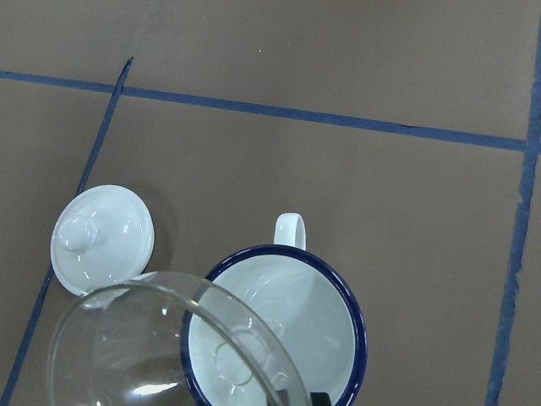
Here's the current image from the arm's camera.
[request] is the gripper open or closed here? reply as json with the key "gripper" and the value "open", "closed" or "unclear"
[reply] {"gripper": "unclear"}
[request] In terms of depth, which comes first from the camera: pixel (489, 155) or the cup located at (279, 321)?
[reply] the cup located at (279, 321)
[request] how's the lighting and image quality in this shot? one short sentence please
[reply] it's fairly evenly lit and clear enough to make things out, with some bright glare on shiny surfaces.
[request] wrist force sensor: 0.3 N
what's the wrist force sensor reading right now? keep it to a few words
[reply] it reads 0.3 N
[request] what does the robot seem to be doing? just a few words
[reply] probably handling a clear, cup-like object
[request] Between pixel (13, 24) and the cup located at (279, 321), how far is it in meters?
[reply] 0.51 metres
